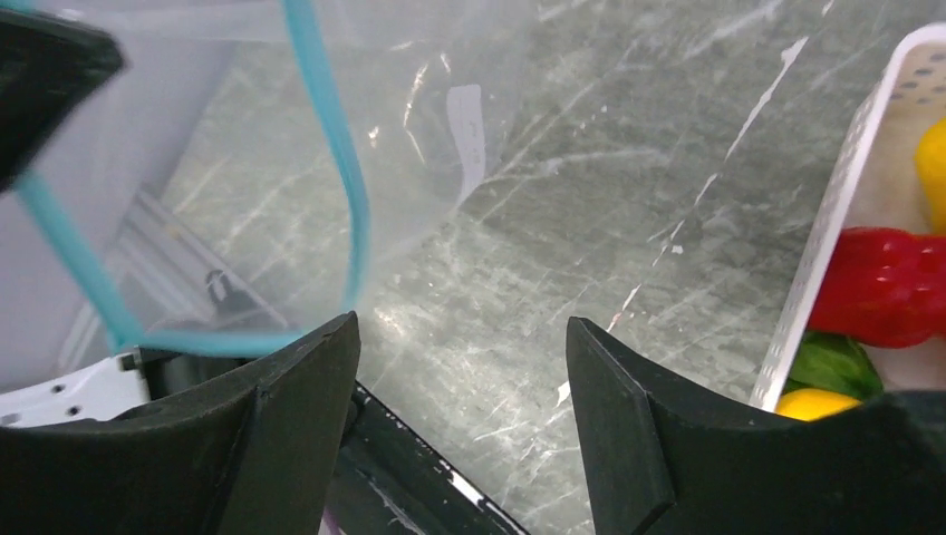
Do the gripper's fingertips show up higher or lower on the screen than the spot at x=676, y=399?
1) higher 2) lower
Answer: 1)
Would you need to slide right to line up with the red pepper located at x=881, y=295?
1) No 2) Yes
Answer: 2)
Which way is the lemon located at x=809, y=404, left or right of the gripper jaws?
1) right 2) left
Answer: 1)
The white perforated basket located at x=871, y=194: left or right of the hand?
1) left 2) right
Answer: 2)
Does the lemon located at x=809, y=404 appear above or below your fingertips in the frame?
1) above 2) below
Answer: 2)
